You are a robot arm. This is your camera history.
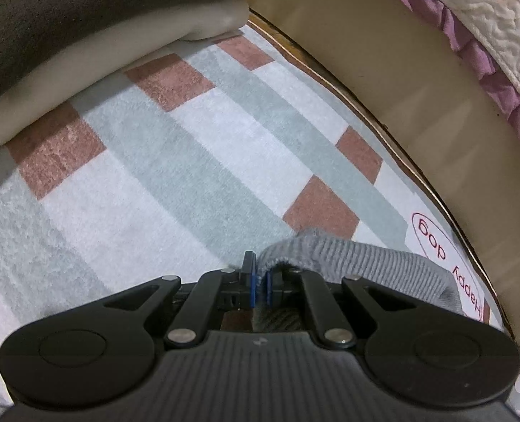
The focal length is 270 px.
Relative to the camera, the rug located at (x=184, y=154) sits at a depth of 203mm.
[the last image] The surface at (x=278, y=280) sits 106mm from the camera.
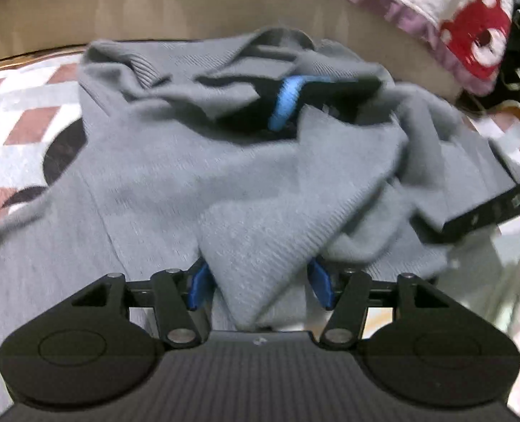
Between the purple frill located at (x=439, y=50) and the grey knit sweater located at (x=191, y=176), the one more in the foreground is the grey knit sweater.
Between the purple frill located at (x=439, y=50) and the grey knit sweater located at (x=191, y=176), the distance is 553mm.
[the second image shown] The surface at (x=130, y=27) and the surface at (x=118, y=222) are 387mm apart.
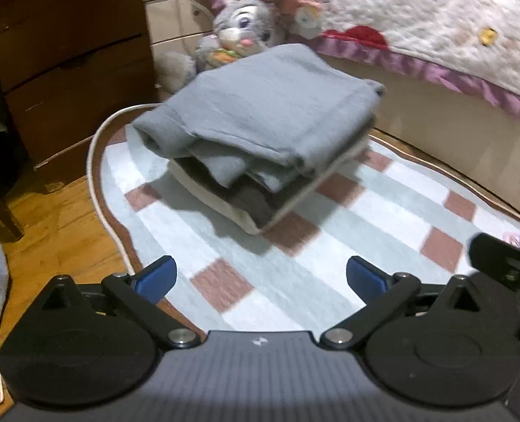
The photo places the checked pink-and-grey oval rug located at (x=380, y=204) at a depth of 406mm.
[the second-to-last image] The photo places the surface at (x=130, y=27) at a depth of 344mm.
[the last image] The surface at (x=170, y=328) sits 65mm from the camera.
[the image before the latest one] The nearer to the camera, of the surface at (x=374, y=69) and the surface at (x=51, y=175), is the surface at (x=51, y=175).
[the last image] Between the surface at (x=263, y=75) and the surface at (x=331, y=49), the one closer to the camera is the surface at (x=263, y=75).
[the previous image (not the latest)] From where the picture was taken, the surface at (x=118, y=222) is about 177mm away.
